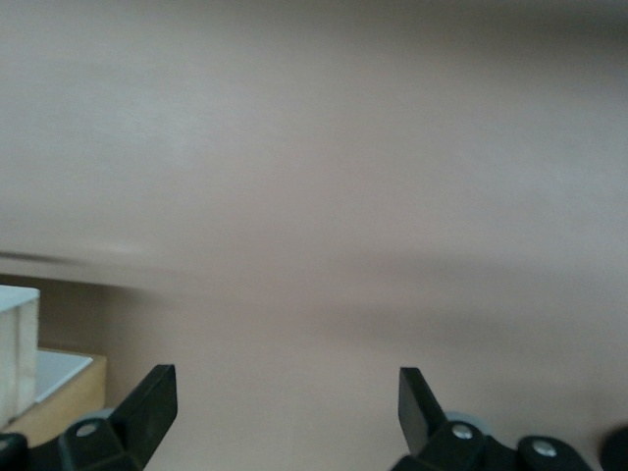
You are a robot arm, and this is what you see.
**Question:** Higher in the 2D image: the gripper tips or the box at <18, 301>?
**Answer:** the box at <18, 301>

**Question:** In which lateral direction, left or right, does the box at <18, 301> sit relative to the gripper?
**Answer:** left

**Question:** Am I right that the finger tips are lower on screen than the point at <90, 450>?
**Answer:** no

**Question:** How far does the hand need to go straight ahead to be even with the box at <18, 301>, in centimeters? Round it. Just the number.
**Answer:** 20

